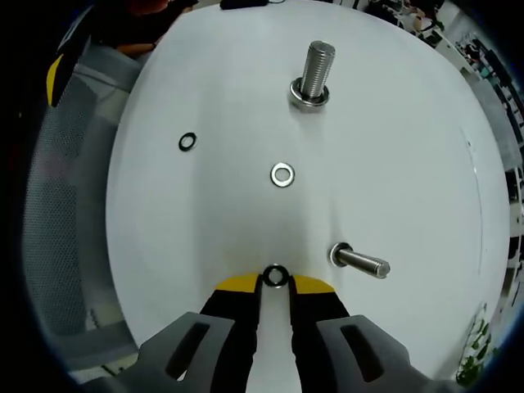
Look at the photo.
Hey, quick question: would the silver washer at pixel (281, 183) be narrow enough for the gripper if the fingers open to 0.7 cm? True or false?

false

In the image, does the silver washer at pixel (281, 183) appear up or down from the small washer at pixel (268, 270)?

up

Assuming the silver washer at pixel (281, 183) stays put, should the large bolt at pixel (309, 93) be carried down or up in the picture to reach it?

down

